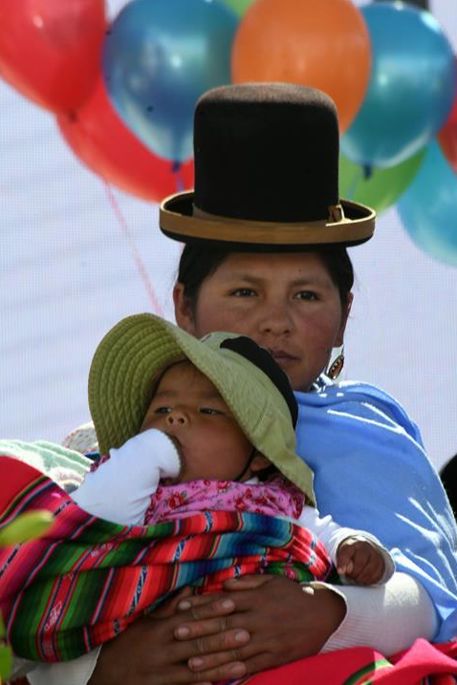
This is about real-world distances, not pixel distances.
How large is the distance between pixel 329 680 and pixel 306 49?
17.3 feet

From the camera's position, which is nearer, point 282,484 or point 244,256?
point 282,484

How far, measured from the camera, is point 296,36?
893cm

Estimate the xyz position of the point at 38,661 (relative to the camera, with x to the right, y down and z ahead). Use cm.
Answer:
(-25, 42, 399)

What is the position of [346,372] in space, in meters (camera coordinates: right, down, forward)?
(0.41, 0.10, 10.60)

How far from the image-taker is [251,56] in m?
8.94

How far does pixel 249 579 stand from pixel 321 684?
23 cm

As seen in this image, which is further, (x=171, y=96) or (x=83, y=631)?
(x=171, y=96)

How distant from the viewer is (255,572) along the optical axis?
13.3ft

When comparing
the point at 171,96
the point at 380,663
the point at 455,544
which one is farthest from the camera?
the point at 171,96

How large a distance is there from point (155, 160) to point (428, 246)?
1.28 metres

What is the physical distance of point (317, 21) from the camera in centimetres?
900

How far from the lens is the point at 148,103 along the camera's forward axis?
9273 millimetres

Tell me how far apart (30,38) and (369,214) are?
13.0 feet

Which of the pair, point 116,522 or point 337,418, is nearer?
point 116,522

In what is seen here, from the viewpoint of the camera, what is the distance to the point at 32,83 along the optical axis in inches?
382

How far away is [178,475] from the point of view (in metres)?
4.25

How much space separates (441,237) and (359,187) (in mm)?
683

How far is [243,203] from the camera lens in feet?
17.7

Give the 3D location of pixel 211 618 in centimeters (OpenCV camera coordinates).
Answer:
(-2, 36, 394)

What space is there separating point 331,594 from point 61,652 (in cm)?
40

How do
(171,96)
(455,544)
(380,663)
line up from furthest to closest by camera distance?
(171,96), (455,544), (380,663)

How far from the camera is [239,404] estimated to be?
4231 millimetres
